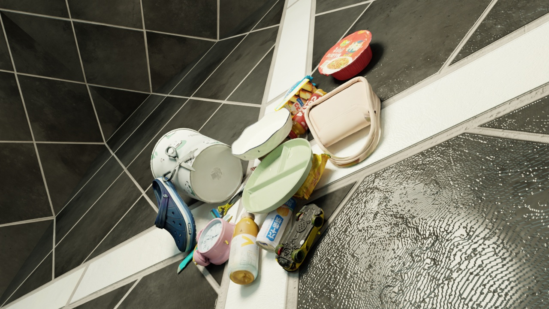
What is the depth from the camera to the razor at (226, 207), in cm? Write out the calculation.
Edge pixels: (211, 213), (244, 187)
Real size across the view ~ 12.5 cm
Size in the image = sqrt((244 - 211)**2 + (213 - 187)**2) = 42 px
Focal length ~ 390 px
Depth = focal length * real size / size in the image = 390 * 12.5 / 42 = 116.1 cm
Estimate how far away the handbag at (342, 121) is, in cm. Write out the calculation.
Edge pixels: (314, 140), (380, 100)
Real size across the view ~ 19.3 cm
Size in the image = sqrt((380 - 314)**2 + (140 - 100)**2) = 77 px
Depth = focal length * real size / size in the image = 390 * 19.3 / 77 = 97.8 cm
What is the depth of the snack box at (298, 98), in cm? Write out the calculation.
Edge pixels: (307, 75), (279, 110)
Real size across the view ~ 13.9 cm
Size in the image = sqrt((307 - 279)**2 + (110 - 75)**2) = 45 px
Depth = focal length * real size / size in the image = 390 * 13.9 / 45 = 120.5 cm
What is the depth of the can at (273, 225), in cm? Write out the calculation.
Edge pixels: (291, 198), (265, 250)
Real size across the view ~ 13.8 cm
Size in the image = sqrt((291 - 265)**2 + (250 - 198)**2) = 58 px
Depth = focal length * real size / size in the image = 390 * 13.8 / 58 = 92.8 cm
